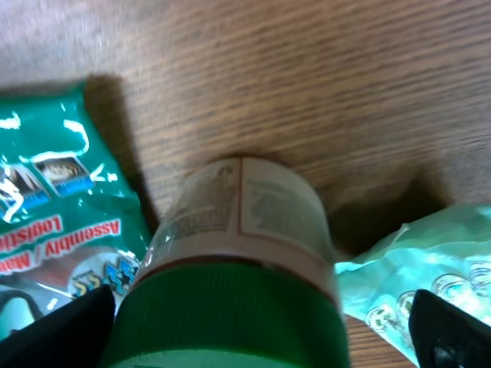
<question>Would a gripper moving from the green-lidded jar at 229,306 to the packet at 43,234 need to go leftward in the frame?</question>
<answer>Yes</answer>
<question>To set a cup down right next to the packet at 43,234, which side of the image should it go on, left or right?</question>
<answer>Left</answer>
<question>To get the packet at 43,234 sharp after focusing on the green-lidded jar at 229,306, would the focus have to move farther out?</question>
<answer>Yes</answer>
<question>If a grayscale depth render shows close things white and distant things black, which would be whiter, the green-lidded jar at 229,306 or the packet at 43,234?</question>
<answer>The green-lidded jar</answer>
